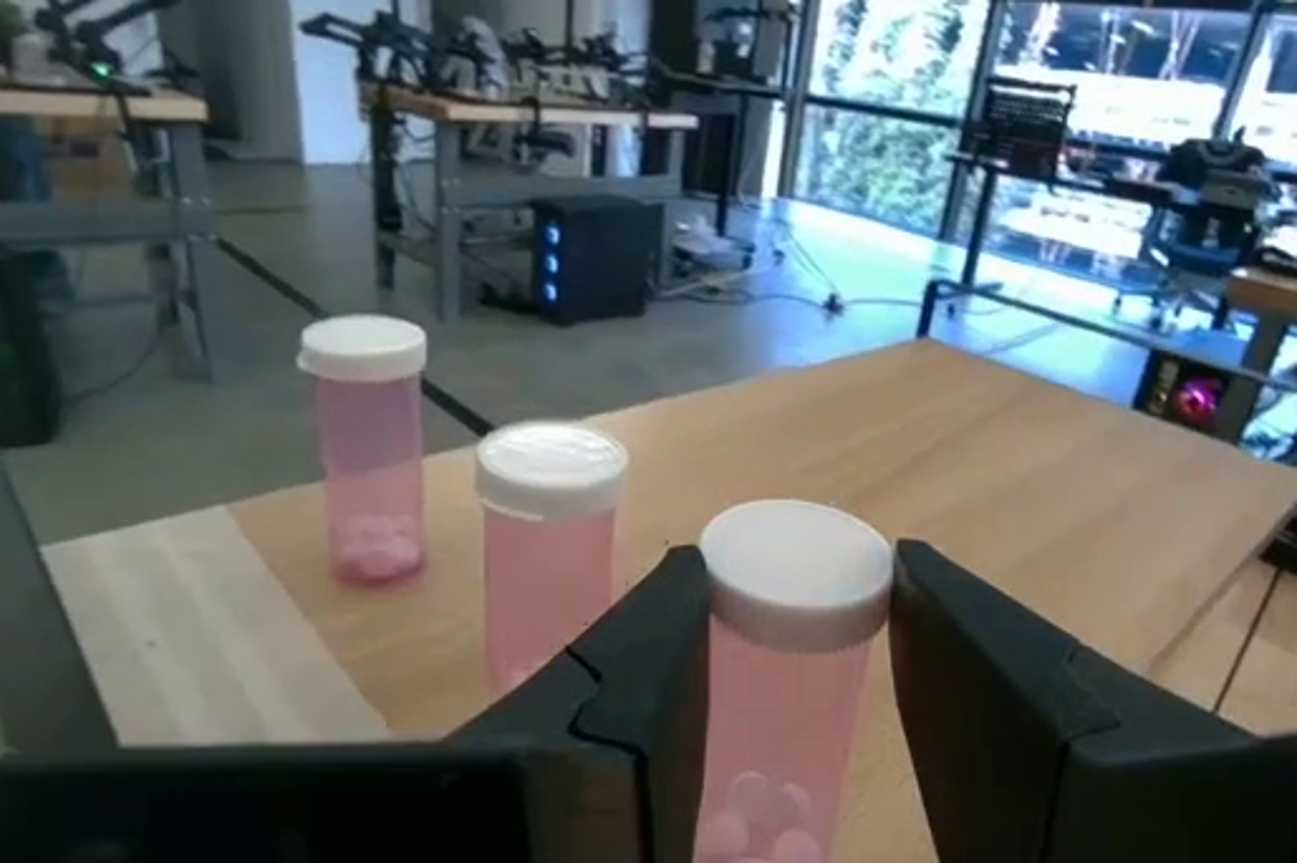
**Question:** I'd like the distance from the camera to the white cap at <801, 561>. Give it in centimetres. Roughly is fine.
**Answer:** 10

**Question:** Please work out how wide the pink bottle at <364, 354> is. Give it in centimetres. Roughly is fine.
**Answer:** 2

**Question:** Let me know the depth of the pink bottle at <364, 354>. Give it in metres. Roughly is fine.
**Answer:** 0.17

